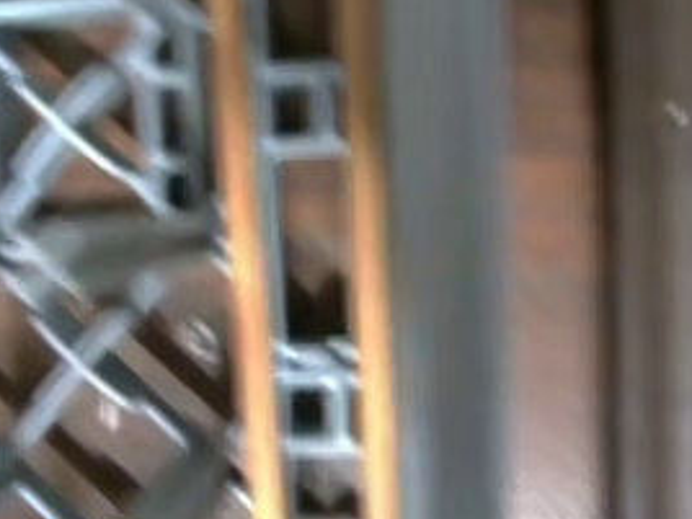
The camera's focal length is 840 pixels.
How far off is pixel (675, 445) from pixel (380, 274)? Give it in m. No need to be exact. Number only.
Answer:
0.08
From this vantage point, how far off is pixel (380, 274)? Give it in m. No need to be exact. Number only.
Answer:
0.18
Say how far pixel (114, 140) is from pixel (559, 112). Give it in m. No need to be exact. Number only.
Answer:
0.10
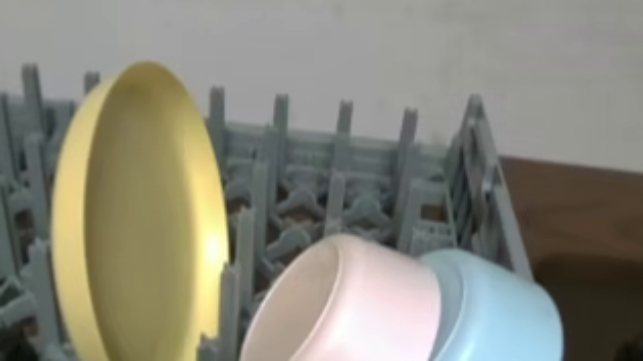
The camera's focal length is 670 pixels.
How far off is pixel (525, 107) from pixel (139, 211)? Give it in m. No need to be exact. Number only.
Answer:
0.42
From this vantage point, how far off is pixel (156, 245)? Give it in m. No need to be exact. Number only.
Answer:
0.37
Say how far pixel (329, 17) is from pixel (415, 68). Give it in m. No need to be exact. Number only.
Answer:
0.10
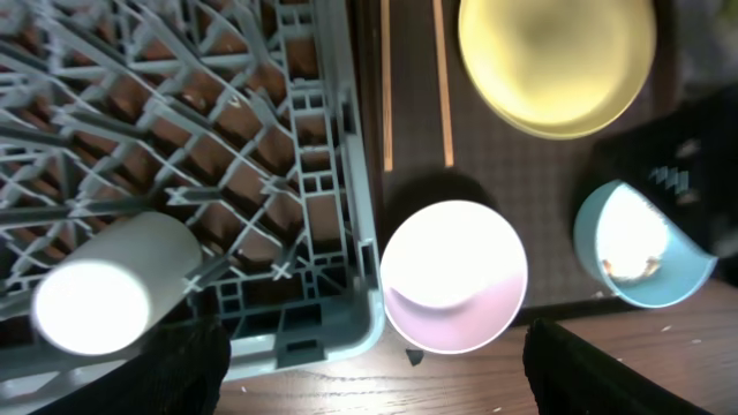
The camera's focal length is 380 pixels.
How far off is pixel (506, 295) from pixel (170, 65)? Give it in m. No need to be exact. Number only.
Answer:
0.33
From this vantage point, how far off is pixel (506, 295)? Give it in m. No need to be exact. Number only.
Answer:
0.31
Say how far pixel (308, 376) is from pixel (219, 212). Give it in m. No need to be exact. Number only.
Answer:
0.16
